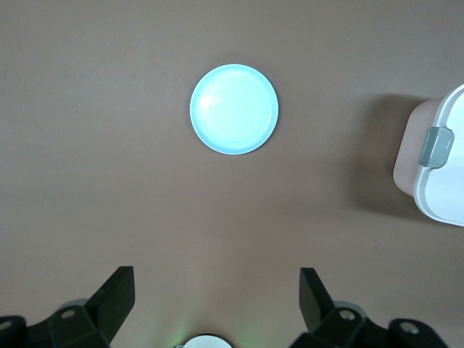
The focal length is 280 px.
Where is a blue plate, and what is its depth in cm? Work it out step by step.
Location: (234, 105)
Edges: (234, 64), (234, 154)
Size in the image = 154 - 64 = 90 px
True size ~ 18.3 cm
Depth = focal length * true size / size in the image = 280 * 18.3 / 90 = 56.9 cm
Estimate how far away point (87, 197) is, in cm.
66.3
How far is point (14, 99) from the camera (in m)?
0.627
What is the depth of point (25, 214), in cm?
68.0
